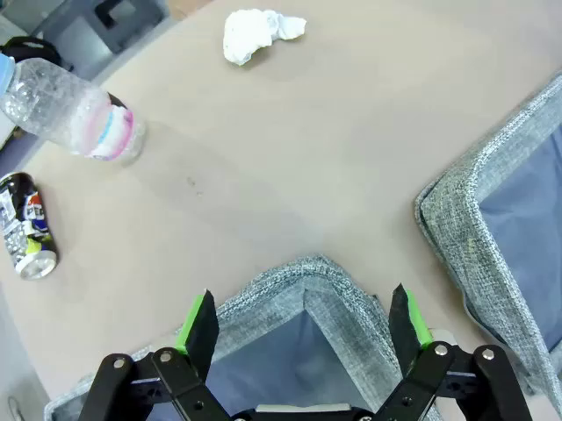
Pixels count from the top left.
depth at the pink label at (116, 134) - 22.7 cm.
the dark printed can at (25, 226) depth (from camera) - 25.3 cm.
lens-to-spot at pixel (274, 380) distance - 22.8 cm.
